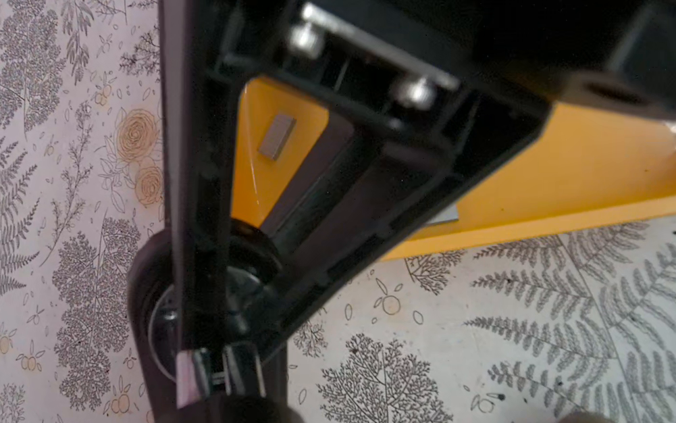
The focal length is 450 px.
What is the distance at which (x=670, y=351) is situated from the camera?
0.757 ft

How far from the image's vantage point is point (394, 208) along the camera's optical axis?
0.299 ft

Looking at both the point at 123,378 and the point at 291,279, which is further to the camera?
the point at 123,378

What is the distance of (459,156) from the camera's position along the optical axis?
0.088 metres

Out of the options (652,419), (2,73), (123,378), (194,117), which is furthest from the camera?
(2,73)

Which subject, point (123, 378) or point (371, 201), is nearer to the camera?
point (371, 201)

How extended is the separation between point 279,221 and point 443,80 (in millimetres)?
50

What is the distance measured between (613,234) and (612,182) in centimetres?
2.2

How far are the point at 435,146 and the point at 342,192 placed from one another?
0.091 ft

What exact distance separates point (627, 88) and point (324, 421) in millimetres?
229

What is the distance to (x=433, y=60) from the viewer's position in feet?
0.236

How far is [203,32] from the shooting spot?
0.058 m

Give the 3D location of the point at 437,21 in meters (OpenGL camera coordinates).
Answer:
(0.013, 0.025, -0.070)

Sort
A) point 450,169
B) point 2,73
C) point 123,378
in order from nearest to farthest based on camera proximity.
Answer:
point 450,169
point 123,378
point 2,73

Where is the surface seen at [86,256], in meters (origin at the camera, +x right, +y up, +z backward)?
(-0.191, -0.033, -0.312)

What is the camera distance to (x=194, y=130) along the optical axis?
0.214ft

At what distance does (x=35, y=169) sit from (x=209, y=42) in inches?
14.59

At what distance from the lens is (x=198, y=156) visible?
0.068 metres

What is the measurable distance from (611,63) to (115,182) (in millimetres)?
321

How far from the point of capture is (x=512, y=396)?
0.240m

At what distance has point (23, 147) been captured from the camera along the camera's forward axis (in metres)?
0.347

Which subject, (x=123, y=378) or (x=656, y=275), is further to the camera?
(x=123, y=378)

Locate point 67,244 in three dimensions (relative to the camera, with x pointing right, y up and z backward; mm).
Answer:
(-213, -26, -319)
